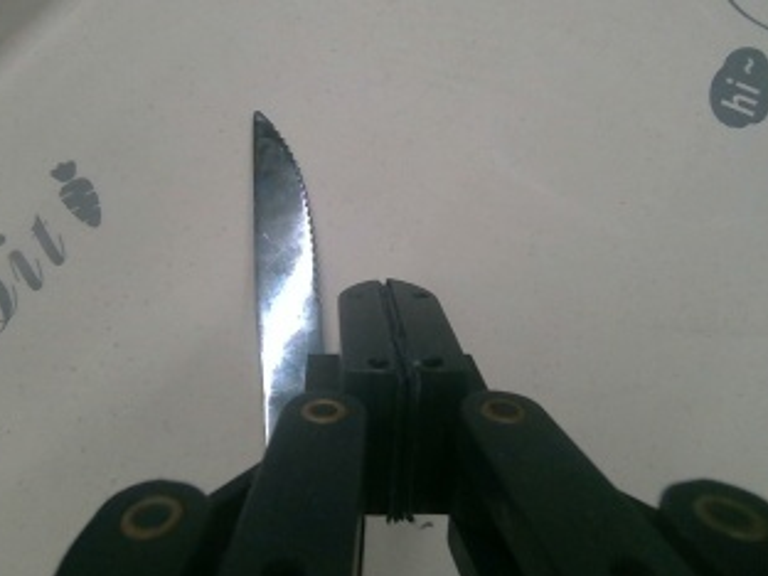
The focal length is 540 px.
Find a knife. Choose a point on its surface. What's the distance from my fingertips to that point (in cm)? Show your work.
Where the fingertips would meet: at (373, 330), depth ≈ 11.4 cm
Knife: at (286, 257), depth ≈ 13.3 cm
Ahead = object depth - fingertip depth = 13.3 - 11.4 = 1.9 cm
Right of the fingertips ≈ -2.0 cm
Down from the fingertips ≈ -1.7 cm
Straight-line distance = √(ahead² + right² + down²) = √(1.9² + (-2.0)² + (-1.7)²) = 3.2 cm
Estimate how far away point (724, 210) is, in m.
0.147
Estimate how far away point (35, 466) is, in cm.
11.6
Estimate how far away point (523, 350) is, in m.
0.130
